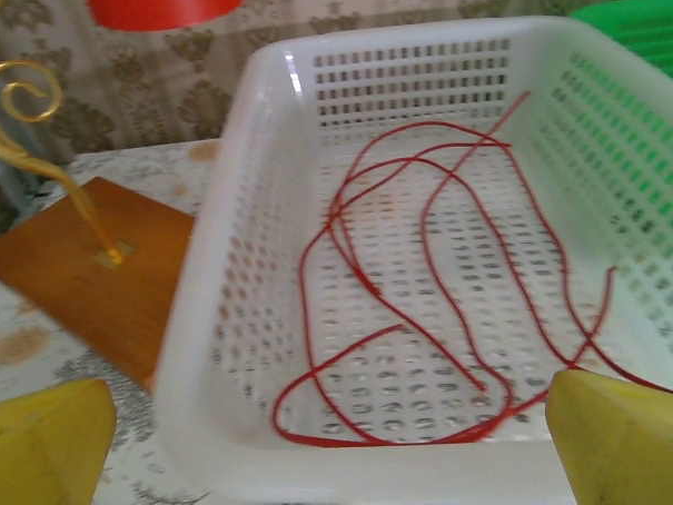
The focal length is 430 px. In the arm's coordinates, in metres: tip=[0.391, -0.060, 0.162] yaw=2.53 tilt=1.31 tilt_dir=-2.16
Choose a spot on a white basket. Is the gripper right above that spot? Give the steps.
White basket: pixel (217, 305)
Spot straight below the gripper: (340, 467)
Offset right in the image ≈ -0.048 m
Offset up in the image ≈ 0.064 m
Image right, in the arm's axes = (cos(yaw), sin(yaw)) = (cos(2.53), sin(2.53)) = (-0.819, 0.574)
Image up, in the arm's axes = (-sin(yaw), cos(yaw)) = (-0.574, -0.819)
Move = offset right * image right + offset up * image up = -0.048 * (-0.819, 0.574) + 0.064 * (-0.574, -0.819) = (0.003, -0.080) m
New position = tip + move = (0.391, -0.060) + (0.003, -0.080) = (0.394, -0.140) m
Length of the move = sqrt(0.003^2 + (-0.080)^2) = 0.080 m
Lined up (within 0.02 m)? 0.080 >= 0.02, so no
